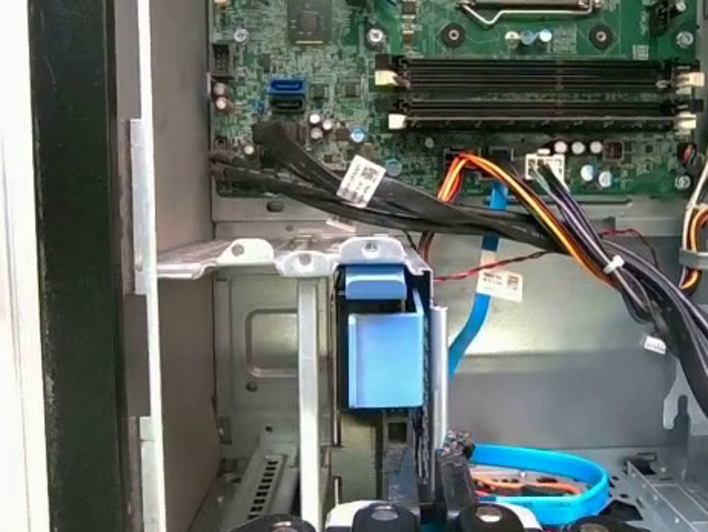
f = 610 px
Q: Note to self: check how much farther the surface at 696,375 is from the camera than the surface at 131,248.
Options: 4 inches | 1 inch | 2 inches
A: 2 inches
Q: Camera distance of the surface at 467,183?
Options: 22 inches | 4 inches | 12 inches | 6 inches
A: 12 inches
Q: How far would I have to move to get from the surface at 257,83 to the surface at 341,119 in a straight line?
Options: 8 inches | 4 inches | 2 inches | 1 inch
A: 2 inches
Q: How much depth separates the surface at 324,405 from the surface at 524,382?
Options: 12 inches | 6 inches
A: 6 inches
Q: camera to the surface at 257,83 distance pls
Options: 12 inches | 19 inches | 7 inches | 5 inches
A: 12 inches
